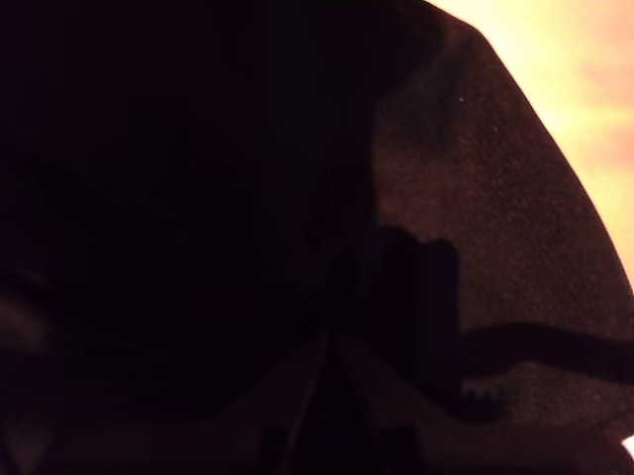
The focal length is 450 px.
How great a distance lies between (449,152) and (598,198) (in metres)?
0.049

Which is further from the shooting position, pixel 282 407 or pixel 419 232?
pixel 419 232

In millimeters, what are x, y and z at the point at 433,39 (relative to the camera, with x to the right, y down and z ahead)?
(28, -50, 114)

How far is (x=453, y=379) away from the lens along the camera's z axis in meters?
0.124

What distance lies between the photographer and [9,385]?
134mm

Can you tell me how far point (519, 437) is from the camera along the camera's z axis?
0.055 meters

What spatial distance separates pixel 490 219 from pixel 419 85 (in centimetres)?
3.9

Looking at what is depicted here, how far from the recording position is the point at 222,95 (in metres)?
0.119

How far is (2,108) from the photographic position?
0.401 ft

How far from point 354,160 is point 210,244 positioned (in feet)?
0.149

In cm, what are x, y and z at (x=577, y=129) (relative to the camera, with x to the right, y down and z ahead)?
(6.9, -3.0, 12.3)

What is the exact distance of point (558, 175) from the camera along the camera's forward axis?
11.8 cm

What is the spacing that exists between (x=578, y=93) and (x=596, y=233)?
38 mm

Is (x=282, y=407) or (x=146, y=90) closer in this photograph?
(x=282, y=407)

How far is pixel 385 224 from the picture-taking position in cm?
11.9

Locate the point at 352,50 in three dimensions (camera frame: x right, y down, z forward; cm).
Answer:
(0.7, -4.7, 11.5)

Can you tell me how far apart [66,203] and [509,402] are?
0.440 feet

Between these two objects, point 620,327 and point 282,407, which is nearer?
point 282,407

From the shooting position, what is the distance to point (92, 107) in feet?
0.396

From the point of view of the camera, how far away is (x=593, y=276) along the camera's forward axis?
12.2 centimetres

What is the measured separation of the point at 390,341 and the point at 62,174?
0.101 m
